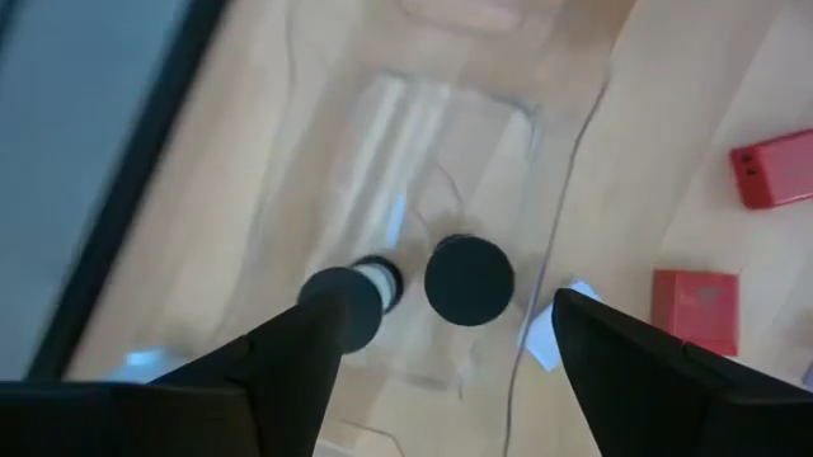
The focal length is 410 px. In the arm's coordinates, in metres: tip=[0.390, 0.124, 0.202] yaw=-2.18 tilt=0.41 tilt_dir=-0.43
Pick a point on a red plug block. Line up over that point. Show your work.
Red plug block: at (771, 164)
Going straight down, the gripper lands at: (447, 281)
Error right in the image ≈ 0.215 m
Error up in the image ≈ 0.072 m
Image right, in the arm's axes = (cos(yaw), sin(yaw)) = (cos(-2.18), sin(-2.18)) = (-0.572, -0.820)
Image up, in the arm's axes = (-sin(yaw), cos(yaw)) = (0.820, -0.572)
Move = error right · image right + error up · image up = 0.215 · (-0.572, -0.820) + 0.072 · (0.820, -0.572) = (-0.064, -0.217) m
Target = tip + move = (0.390, 0.124) + (-0.064, -0.217) = (0.326, -0.093) m
Distance to move = √((-0.064)² + (-0.217)²) = 0.226 m
Lined up before the move (within 0.02 m)? 0.226 ≥ 0.02, so no
